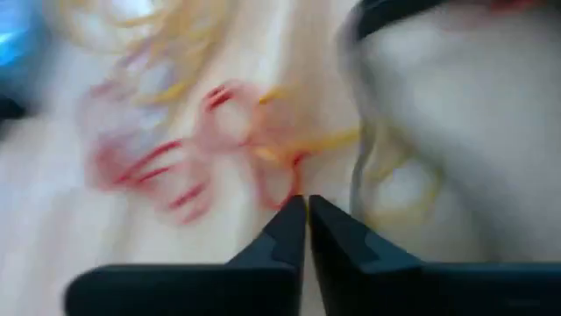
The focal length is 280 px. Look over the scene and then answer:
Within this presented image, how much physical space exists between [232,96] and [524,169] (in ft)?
0.390

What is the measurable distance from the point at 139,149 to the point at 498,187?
0.548 ft

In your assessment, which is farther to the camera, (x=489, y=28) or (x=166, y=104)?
(x=166, y=104)

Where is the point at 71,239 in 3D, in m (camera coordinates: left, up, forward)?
(0.125, -0.047, 0.166)

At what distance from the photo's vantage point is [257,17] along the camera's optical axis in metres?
0.147

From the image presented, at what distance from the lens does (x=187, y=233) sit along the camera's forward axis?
0.134 metres

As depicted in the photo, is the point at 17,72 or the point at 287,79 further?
the point at 17,72

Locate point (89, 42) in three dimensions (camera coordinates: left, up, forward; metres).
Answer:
(0.145, 0.088, 0.211)

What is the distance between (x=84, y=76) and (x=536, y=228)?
0.858 feet

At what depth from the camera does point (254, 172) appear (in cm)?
12.7

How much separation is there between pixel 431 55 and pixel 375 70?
0.020 meters

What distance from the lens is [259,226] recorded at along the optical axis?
0.119 meters

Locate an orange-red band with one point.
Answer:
(292,186)

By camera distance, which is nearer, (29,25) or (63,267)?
(63,267)

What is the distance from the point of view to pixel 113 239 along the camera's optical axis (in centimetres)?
15.3

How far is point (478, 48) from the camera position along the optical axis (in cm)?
9.9

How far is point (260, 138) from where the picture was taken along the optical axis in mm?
130

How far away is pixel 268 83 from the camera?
135 mm
